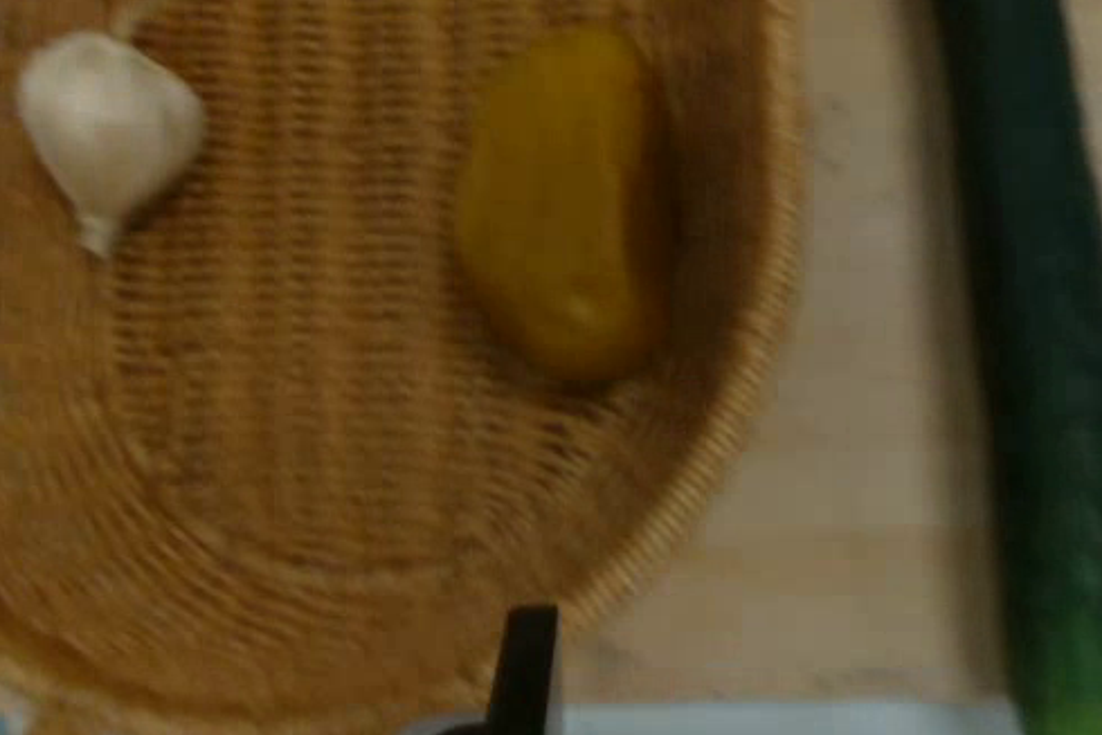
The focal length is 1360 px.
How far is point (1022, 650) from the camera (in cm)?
33.0
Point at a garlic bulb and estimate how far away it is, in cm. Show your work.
Position in the image: (106, 122)
Opposite edges: (45, 166), (192, 93)
Span in pixels = sqrt((192 - 45)^2 + (166 - 93)^2) = 164 px
Physical span ≈ 4.6 cm
Depth = focal length * physical span / span in pixels = 1360 * 4.6 / 164 = 38.1 cm
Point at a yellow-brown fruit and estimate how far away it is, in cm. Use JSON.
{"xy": [561, 201], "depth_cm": 34.5}
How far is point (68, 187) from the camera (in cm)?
39.5
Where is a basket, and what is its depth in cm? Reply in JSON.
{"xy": [320, 556], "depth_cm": 38.6}
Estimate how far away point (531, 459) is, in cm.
38.2
